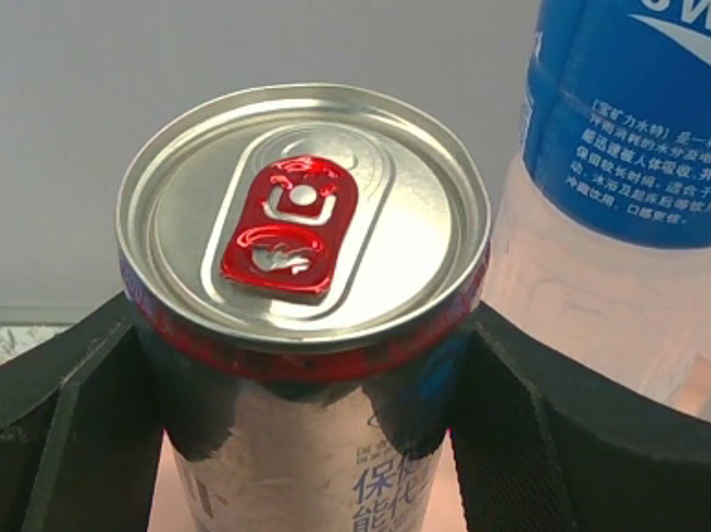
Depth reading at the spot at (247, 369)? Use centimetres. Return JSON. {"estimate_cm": 9.0}
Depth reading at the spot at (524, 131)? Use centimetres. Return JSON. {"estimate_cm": 15.5}
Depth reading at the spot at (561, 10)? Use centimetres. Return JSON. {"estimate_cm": 13.0}
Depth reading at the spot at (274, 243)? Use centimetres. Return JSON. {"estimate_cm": 9.5}
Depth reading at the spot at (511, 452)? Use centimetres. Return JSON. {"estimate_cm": 9.5}
